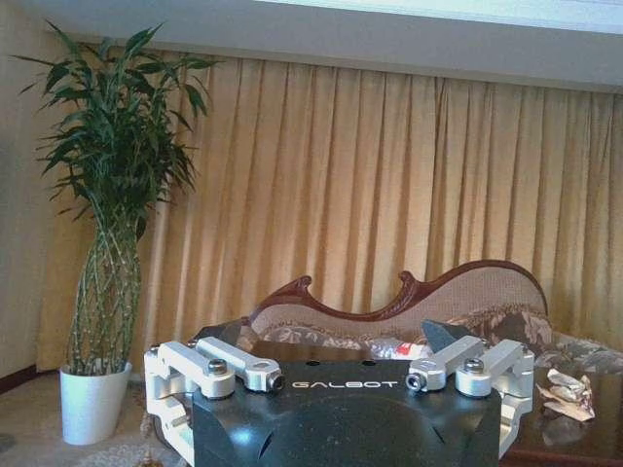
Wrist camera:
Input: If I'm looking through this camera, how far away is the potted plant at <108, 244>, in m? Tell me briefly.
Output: Along the camera's viewing axis, the potted plant at <108, 244> is 1.963 m out.
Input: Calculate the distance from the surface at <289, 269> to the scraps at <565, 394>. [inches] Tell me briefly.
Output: The Euclidean distance from the surface at <289, 269> to the scraps at <565, 394> measures 80.8 in.
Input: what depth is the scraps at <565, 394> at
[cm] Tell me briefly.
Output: The distance from the camera to the scraps at <565, 394> is 69.3 cm.
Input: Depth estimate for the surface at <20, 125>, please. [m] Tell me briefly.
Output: From where the picture was taken, the surface at <20, 125> is about 2.307 m away.
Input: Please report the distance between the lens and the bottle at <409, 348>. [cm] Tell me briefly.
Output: From the lens, the bottle at <409, 348> is about 82.3 cm away.
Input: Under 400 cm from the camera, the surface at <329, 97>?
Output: yes
